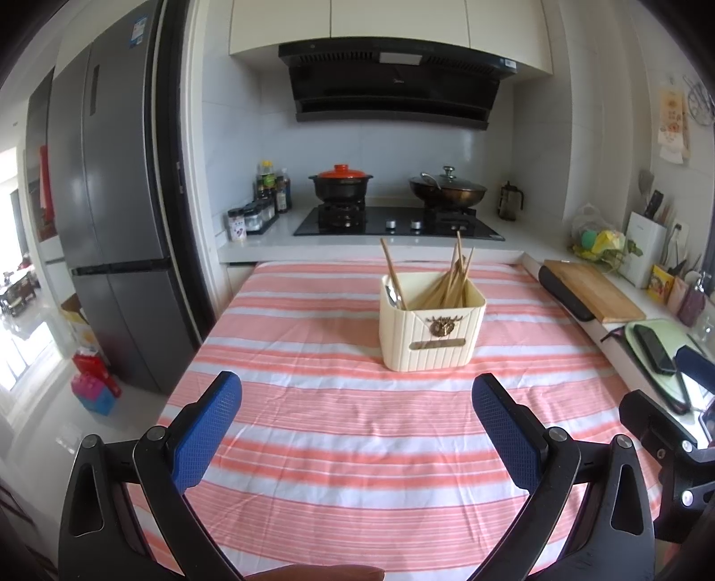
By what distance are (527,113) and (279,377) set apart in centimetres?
143.7

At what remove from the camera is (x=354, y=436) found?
1.136 feet

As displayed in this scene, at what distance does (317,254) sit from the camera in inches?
32.77

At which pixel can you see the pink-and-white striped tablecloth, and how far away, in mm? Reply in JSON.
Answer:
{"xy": [340, 447], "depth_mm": 330}

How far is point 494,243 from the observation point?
85.9cm

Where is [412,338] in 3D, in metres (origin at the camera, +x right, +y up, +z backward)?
(0.089, -0.066, -0.417)

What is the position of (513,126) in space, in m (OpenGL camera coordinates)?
(0.812, 0.868, -1.042)

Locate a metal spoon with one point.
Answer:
[390, 290]

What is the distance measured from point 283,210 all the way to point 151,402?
4.226ft

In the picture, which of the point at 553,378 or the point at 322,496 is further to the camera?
the point at 553,378

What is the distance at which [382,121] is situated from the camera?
1116mm

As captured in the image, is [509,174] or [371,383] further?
[509,174]

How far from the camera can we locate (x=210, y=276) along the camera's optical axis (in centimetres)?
82.1

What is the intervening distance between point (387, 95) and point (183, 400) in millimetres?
1239

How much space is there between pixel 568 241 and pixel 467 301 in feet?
2.560

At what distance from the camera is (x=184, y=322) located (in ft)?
2.999

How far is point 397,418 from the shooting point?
14.55 inches

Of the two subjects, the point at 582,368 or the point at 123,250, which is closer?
the point at 582,368

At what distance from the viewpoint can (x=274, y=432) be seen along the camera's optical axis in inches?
13.64

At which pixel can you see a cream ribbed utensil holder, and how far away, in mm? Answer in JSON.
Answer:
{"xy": [431, 329], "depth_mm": 406}
